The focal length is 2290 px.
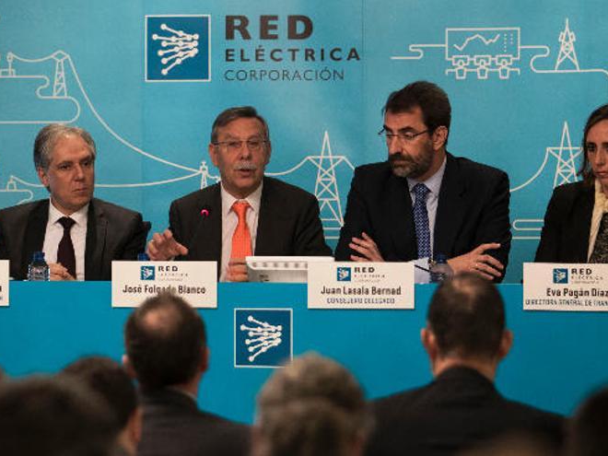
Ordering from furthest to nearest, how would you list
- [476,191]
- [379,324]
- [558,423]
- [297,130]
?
[297,130]
[476,191]
[379,324]
[558,423]

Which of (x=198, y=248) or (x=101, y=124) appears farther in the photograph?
(x=101, y=124)

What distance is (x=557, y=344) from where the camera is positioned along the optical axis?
774 cm

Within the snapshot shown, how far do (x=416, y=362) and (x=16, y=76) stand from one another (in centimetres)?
551

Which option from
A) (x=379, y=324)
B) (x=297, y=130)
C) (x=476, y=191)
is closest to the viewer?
(x=379, y=324)

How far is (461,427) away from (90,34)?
819cm

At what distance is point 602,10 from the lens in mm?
12319

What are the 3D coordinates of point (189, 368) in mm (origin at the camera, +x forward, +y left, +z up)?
(5439, 272, -333)

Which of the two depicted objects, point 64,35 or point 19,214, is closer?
point 19,214

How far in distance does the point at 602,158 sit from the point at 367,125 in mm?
3054

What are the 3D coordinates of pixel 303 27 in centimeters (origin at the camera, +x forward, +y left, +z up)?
(1252, 0, 110)

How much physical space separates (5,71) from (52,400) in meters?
10.6

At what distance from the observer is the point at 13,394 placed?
7.85ft

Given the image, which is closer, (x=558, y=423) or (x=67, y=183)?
(x=558, y=423)

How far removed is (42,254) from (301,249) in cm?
168

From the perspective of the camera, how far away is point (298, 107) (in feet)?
41.2

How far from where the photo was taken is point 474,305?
5640mm

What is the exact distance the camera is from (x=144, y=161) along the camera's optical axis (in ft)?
41.8

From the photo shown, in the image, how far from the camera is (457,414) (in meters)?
4.98

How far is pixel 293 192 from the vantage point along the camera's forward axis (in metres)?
10.3

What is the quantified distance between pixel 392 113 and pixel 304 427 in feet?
24.4

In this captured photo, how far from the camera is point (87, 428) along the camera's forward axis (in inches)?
93.0

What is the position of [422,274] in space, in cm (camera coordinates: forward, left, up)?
(895, -46, -18)
